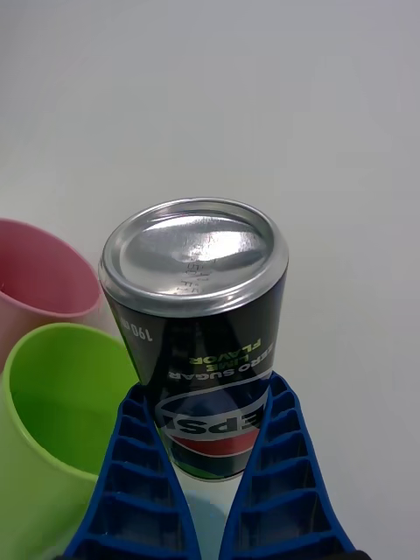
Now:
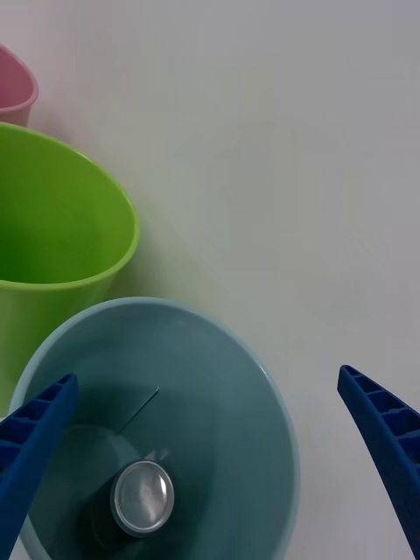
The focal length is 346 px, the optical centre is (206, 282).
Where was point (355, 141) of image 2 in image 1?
[333, 377]
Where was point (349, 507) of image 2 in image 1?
out of view
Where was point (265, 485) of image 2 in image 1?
out of view
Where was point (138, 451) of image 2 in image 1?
out of view
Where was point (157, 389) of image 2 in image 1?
out of view
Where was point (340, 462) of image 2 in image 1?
out of view
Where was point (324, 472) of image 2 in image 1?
out of view
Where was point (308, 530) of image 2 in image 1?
out of view
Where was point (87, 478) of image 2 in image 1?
out of view
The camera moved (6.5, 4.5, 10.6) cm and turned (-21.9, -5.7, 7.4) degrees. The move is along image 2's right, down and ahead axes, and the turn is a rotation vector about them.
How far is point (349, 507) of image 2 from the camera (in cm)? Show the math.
Match in image 1: out of view, so can't triangulate
Depth ≈ 32.7 cm
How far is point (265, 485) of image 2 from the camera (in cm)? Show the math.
Match in image 1: out of view, so can't triangulate
Depth ≈ 22.8 cm
